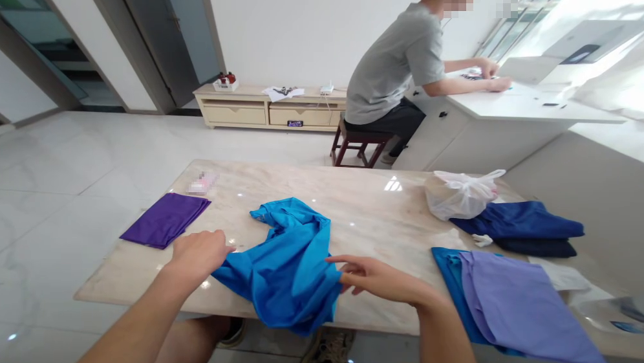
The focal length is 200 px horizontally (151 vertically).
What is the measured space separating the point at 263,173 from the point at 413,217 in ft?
1.946

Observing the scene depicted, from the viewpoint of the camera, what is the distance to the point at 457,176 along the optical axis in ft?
2.289

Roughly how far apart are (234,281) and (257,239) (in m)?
0.161

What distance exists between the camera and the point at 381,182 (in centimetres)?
86.8

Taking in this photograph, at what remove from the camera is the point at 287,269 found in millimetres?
474

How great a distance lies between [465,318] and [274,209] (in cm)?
55.9

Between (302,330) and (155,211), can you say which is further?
(155,211)

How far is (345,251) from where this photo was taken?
0.568m

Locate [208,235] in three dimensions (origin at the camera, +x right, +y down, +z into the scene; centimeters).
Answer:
(-20.6, 12.8, 32.4)

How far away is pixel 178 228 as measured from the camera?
0.526 metres

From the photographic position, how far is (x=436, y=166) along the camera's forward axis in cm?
112.5

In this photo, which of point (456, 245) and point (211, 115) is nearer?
point (456, 245)

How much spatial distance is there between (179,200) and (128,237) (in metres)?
0.195

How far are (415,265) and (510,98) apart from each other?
1121 millimetres

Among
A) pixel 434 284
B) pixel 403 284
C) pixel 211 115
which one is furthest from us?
pixel 211 115

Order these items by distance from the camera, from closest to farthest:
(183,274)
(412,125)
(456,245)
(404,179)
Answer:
(183,274)
(456,245)
(404,179)
(412,125)

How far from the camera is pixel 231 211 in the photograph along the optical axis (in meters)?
0.618

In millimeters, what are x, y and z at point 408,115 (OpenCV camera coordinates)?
(434, -459, 1205)

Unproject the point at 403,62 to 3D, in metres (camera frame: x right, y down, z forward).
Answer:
(0.328, -0.665, 0.986)

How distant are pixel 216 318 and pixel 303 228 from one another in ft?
1.340

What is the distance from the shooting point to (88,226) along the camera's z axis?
853mm

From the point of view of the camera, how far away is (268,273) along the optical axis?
0.446m
